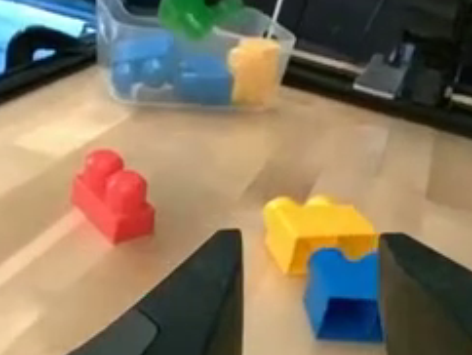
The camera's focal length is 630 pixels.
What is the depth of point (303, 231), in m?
0.410
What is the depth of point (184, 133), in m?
0.597
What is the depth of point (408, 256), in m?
0.094
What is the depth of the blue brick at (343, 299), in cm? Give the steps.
Physical size ≈ 5.0 cm
Edge pixels: (343, 254), (343, 340)
Size in pixels = 340 − 254 = 86 px
Depth = focal length × physical size / size in pixels = 630 × 5.0 / 86 = 36.6 cm
